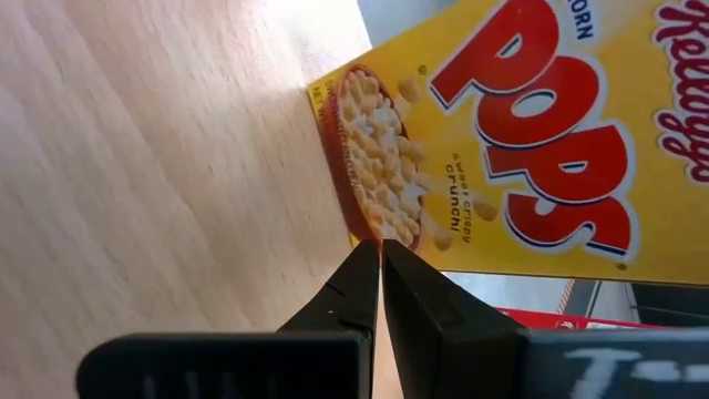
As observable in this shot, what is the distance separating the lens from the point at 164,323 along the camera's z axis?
0.308 ft

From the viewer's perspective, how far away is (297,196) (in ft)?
0.42

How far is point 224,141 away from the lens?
110 mm

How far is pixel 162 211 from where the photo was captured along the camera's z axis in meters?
0.10

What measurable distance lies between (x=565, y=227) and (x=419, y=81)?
2.00 inches

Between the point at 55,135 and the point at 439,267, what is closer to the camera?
the point at 55,135

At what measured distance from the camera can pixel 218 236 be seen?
0.11 meters

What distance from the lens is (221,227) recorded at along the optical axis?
0.11 meters

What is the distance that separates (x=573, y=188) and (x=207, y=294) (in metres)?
0.10

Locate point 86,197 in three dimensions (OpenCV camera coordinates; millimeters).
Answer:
(-64, 0, 85)

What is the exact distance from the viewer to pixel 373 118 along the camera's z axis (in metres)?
0.11

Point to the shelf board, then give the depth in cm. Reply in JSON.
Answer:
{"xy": [166, 166], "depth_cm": 9.8}

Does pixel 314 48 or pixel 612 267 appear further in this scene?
pixel 314 48

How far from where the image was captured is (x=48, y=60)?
0.08 meters

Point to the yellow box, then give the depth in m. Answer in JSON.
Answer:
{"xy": [355, 222], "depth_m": 0.137}

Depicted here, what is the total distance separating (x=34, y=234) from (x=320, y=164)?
0.275 ft

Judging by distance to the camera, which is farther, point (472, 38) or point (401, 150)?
point (401, 150)

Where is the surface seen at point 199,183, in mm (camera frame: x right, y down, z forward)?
(-44, -4, 104)

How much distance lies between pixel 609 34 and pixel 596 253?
45 mm
